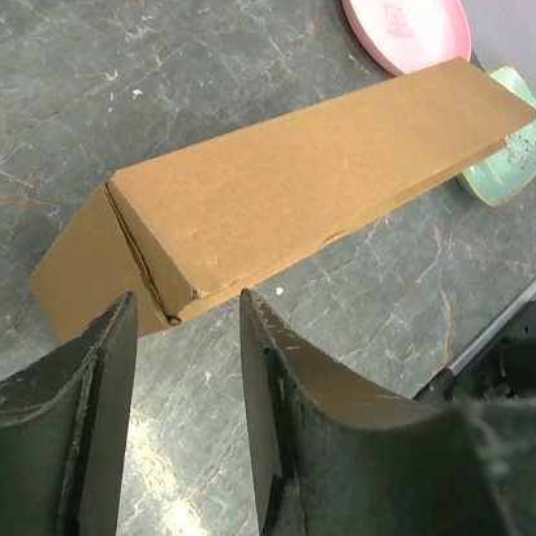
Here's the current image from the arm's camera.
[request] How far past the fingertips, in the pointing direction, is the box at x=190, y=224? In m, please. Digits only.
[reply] 0.044
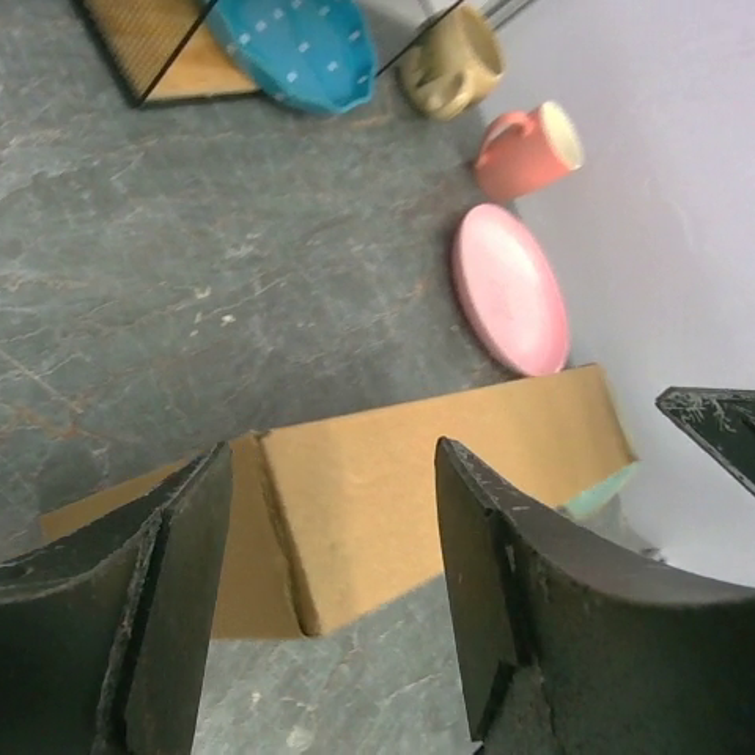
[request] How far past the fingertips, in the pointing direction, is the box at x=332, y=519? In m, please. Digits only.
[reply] 0.006
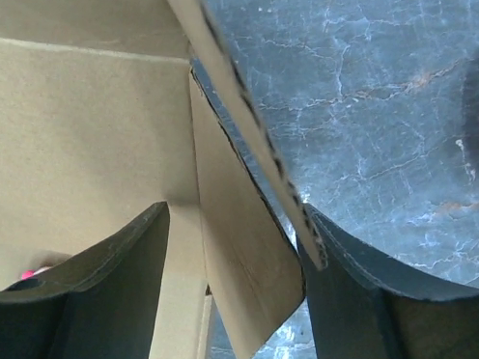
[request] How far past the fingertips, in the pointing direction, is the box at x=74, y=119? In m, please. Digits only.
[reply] 0.023
